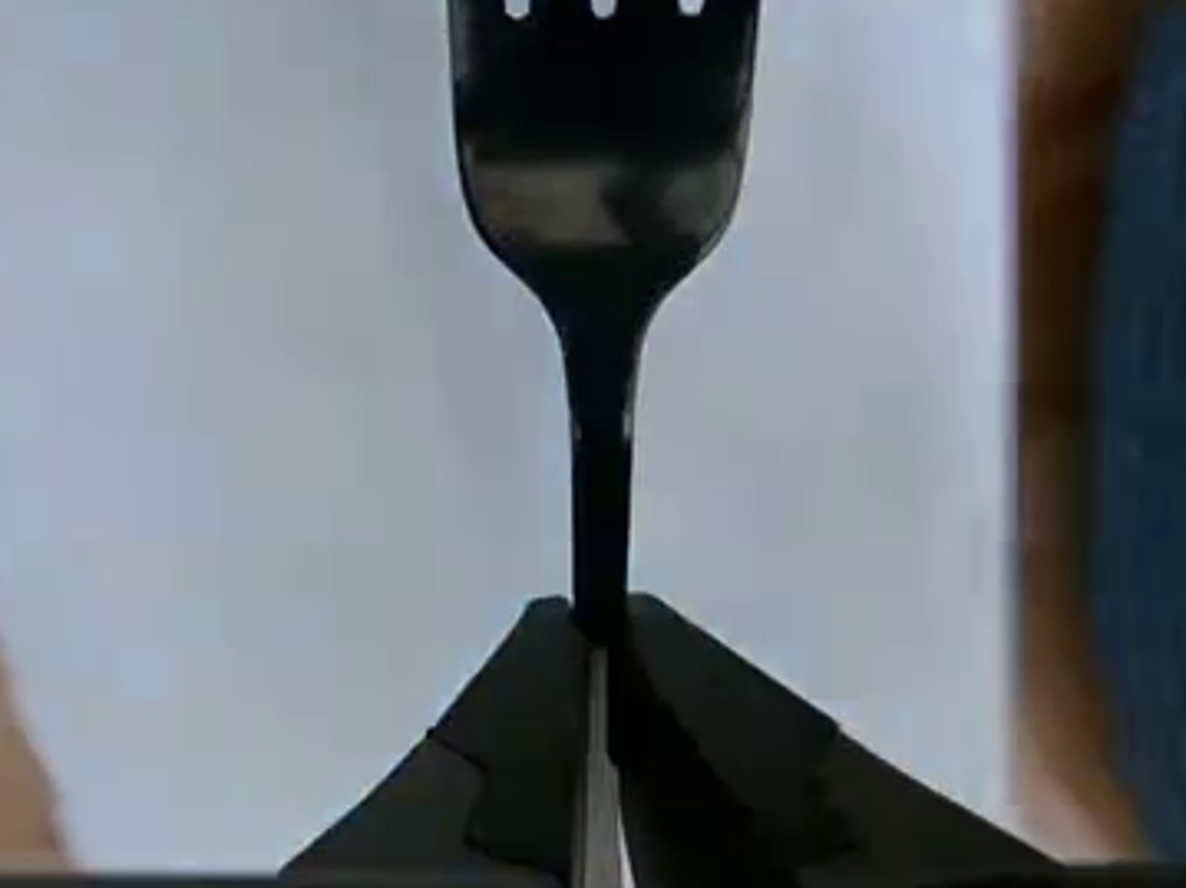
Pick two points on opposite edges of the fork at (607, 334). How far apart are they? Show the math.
True size ≈ 5.3 cm
Edge pixels: (607, 11), (607, 645)
Size in the image = 645 − 11 = 634 px
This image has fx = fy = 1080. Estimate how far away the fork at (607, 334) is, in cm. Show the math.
Distance = focal length × true size ÷ size in the image = 1080 × 5.3 ÷ 634 = 9.0 cm
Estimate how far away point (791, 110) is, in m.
0.131
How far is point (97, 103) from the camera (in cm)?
12.1
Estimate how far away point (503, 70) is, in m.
0.088
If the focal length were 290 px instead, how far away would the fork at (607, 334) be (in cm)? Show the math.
Distance = focal length × true size ÷ size in the image = 290 × 5.3 ÷ 634 = 2.4 cm
